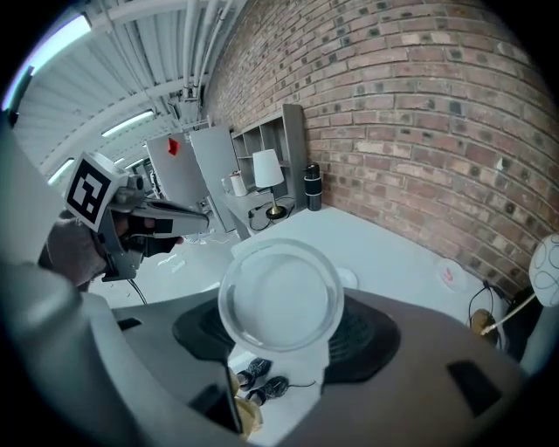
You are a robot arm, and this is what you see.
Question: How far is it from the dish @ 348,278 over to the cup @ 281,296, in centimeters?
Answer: about 39.0 cm

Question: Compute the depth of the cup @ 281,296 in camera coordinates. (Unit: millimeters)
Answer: about 66 mm

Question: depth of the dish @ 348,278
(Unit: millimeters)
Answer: about 369 mm

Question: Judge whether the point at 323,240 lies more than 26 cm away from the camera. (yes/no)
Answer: yes

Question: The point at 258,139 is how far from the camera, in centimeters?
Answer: about 100.1 cm

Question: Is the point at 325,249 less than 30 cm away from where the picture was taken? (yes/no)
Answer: no

